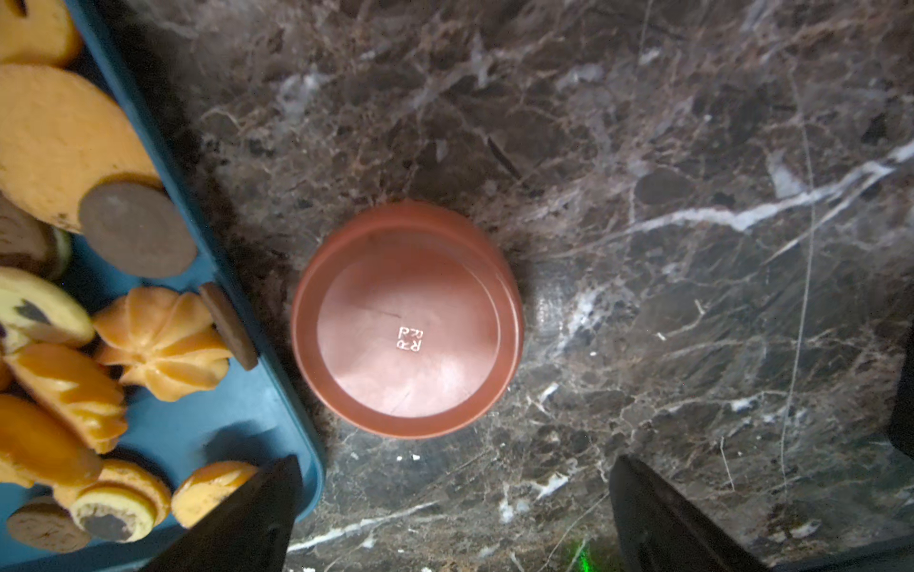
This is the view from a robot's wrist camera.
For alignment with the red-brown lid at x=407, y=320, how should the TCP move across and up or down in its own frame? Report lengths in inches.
Shift 0.6in left and 1.3in up.
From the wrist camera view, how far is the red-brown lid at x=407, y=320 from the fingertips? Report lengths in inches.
That's about 1.8in.
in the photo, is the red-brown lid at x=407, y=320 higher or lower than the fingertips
In the photo, the red-brown lid at x=407, y=320 appears higher than the fingertips.
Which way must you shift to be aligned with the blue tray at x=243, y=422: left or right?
Going by the photo, left.
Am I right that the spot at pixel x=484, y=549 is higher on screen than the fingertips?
No.
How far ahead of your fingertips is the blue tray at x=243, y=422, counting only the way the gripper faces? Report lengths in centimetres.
Approximately 3.7cm.
